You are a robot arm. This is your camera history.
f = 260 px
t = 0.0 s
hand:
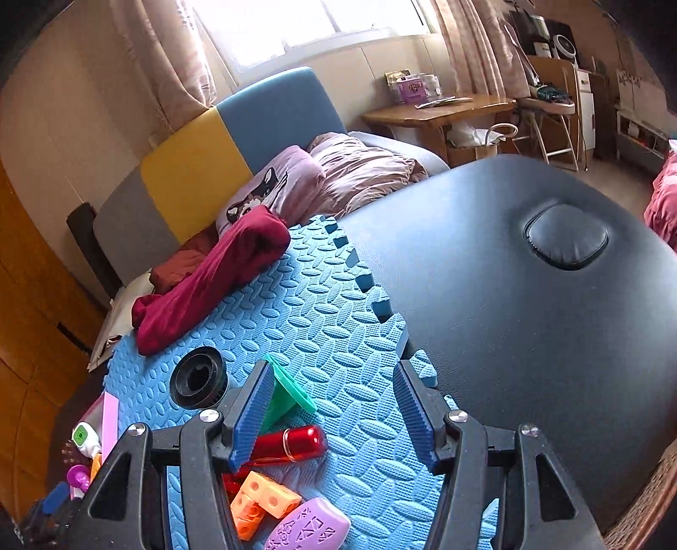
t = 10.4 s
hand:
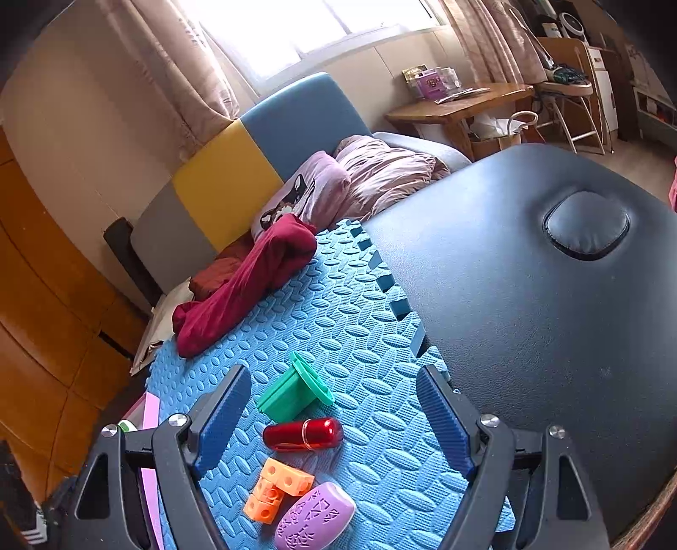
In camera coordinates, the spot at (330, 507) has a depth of 0.130 meters.
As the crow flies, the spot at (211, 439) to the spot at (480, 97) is 1.095 meters.
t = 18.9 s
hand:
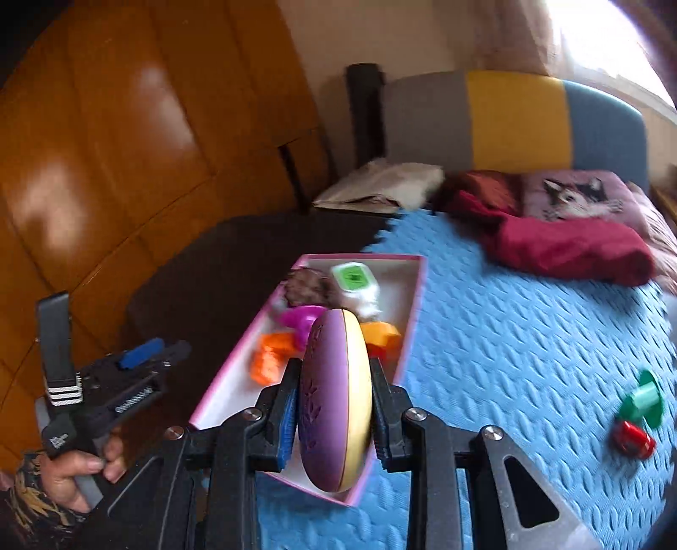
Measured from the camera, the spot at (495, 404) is 0.192 meters away.
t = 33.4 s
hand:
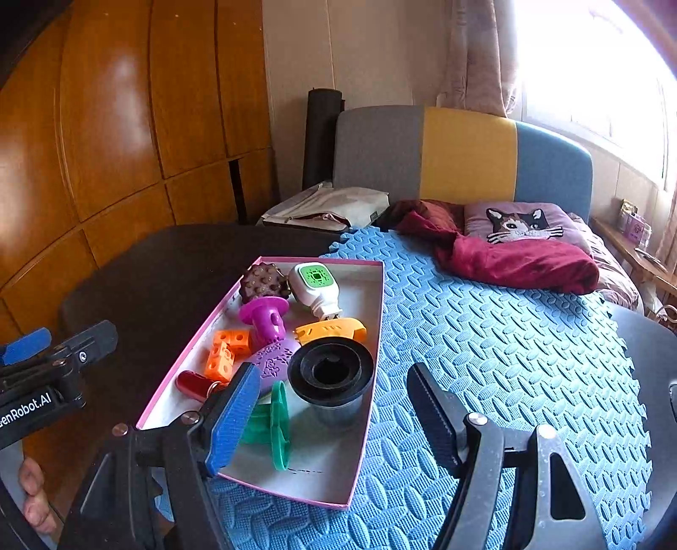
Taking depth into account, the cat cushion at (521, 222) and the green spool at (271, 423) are 0.833 meters apart.
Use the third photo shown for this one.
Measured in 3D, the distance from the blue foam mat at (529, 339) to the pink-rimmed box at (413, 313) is 0.143 meters.
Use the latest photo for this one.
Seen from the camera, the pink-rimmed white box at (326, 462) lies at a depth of 0.172 meters.
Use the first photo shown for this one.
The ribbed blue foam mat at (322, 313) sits 0.273 meters from the camera.
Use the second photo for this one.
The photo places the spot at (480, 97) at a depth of 0.612 meters.
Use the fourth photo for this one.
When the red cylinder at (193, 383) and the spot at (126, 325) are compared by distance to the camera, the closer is the red cylinder at (193, 383).
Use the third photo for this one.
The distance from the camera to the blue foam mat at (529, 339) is 0.225 meters.
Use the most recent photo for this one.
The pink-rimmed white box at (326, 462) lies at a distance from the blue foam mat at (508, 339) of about 0.249 meters.
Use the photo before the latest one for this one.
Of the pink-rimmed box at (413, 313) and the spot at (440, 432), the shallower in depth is the spot at (440, 432).
